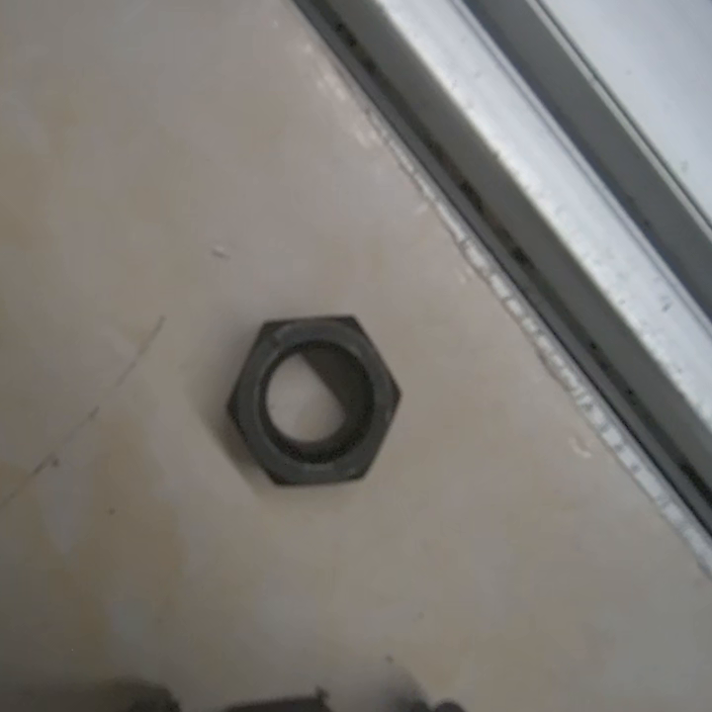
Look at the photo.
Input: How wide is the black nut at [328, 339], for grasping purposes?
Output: 0.021 meters
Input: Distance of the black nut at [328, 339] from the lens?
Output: 0.082 meters
